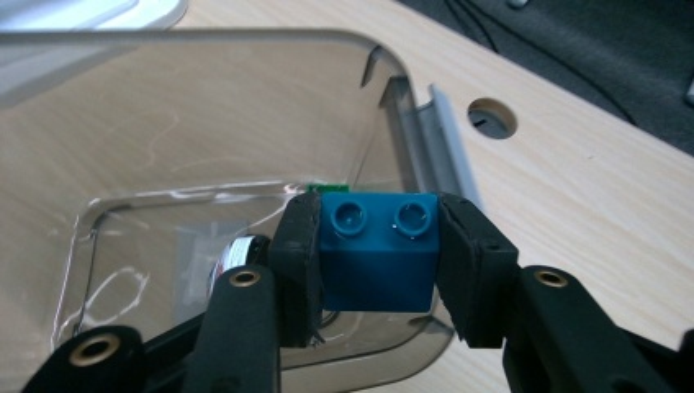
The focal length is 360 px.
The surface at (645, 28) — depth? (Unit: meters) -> 1.496
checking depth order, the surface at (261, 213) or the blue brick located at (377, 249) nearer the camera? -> blue brick located at (377, 249)
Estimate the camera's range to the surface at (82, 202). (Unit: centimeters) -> 26.3
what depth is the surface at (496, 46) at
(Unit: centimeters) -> 135.0
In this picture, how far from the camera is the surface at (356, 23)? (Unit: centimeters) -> 37.9
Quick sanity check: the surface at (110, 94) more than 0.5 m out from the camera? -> nope
